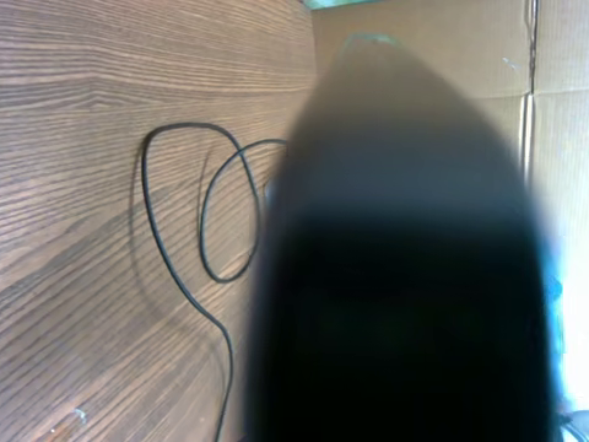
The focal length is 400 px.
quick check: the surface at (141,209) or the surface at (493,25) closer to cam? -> The surface at (141,209) is closest.
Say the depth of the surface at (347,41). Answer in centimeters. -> Close to 85.2 cm.
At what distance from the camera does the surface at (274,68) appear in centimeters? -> Its depth is about 65.9 cm.
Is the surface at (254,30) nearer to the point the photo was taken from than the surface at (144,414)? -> No.
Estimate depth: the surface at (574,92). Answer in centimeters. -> It's roughly 71.8 cm from the lens.
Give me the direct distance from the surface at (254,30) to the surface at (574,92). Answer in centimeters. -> I get 61.1 cm.
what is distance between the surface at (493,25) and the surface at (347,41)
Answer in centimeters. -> Around 29.3 cm.
